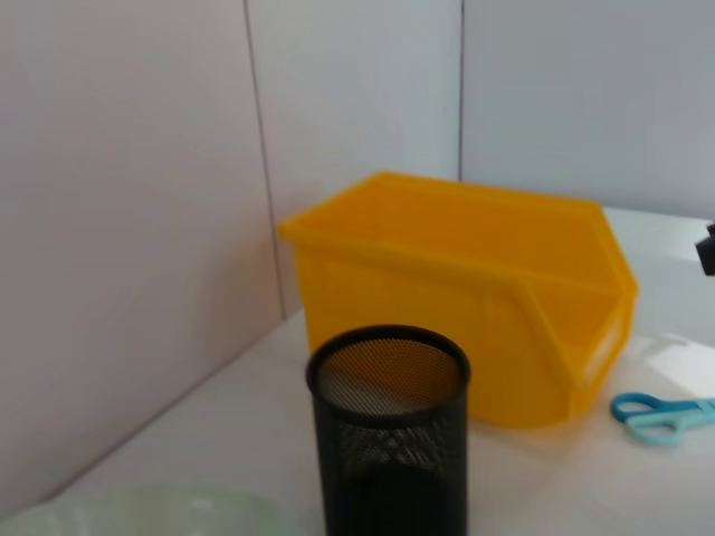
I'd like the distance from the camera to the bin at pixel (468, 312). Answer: 42.0cm
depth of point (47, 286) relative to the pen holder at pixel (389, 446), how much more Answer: 7.0cm
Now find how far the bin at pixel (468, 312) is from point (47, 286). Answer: 24.7cm
